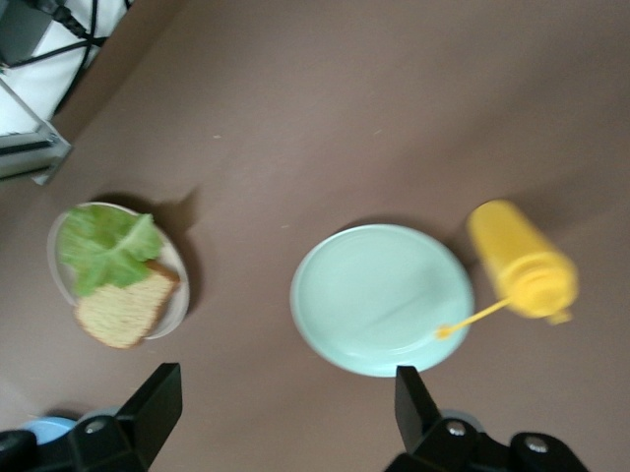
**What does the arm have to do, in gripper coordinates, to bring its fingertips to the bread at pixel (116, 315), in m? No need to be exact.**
It's 0.25 m left, 0.08 m down and 0.33 m forward in the gripper's frame.

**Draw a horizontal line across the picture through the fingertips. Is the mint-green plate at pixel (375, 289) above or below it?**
In the picture, the mint-green plate at pixel (375, 289) is above the fingertips.

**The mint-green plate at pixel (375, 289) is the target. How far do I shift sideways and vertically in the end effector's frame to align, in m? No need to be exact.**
It's 0.08 m right and 0.03 m down.

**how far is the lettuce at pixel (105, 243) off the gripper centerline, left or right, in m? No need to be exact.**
Should be 0.24 m left.

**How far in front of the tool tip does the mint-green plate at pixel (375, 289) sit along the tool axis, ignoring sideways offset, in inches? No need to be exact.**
It's 11 in.

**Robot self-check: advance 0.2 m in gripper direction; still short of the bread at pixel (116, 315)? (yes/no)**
Yes.

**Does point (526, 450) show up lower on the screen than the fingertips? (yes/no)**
Yes.

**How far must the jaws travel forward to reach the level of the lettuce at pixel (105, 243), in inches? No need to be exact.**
11 in along the approach axis.

